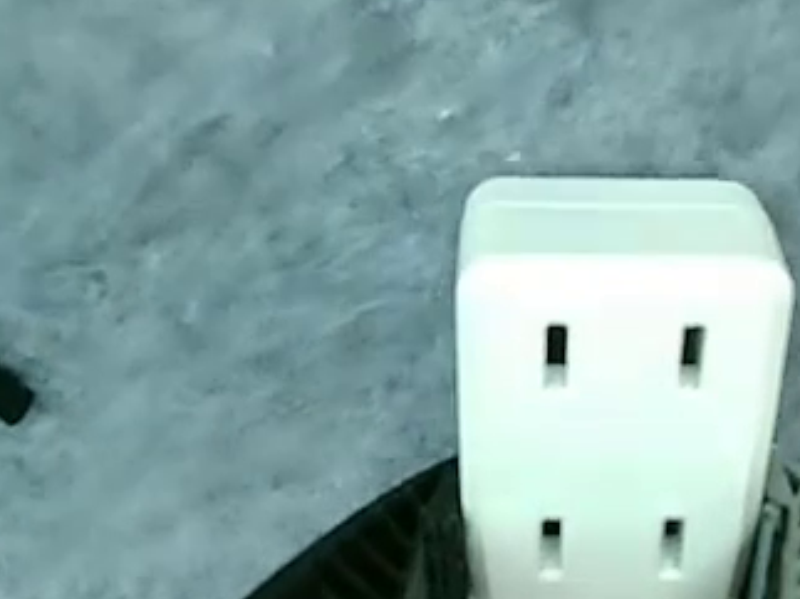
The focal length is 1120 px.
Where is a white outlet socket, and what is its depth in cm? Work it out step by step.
Location: (622, 402)
Endpoints: (459, 423), (773, 423)
Size in pixels = 773 - 459 = 314 px
True size ≈ 3.1 cm
Depth = focal length × true size / size in pixels = 1120 × 3.1 / 314 = 11.1 cm
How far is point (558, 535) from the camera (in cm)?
12.0
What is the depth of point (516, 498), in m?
0.116
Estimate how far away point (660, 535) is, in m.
0.118
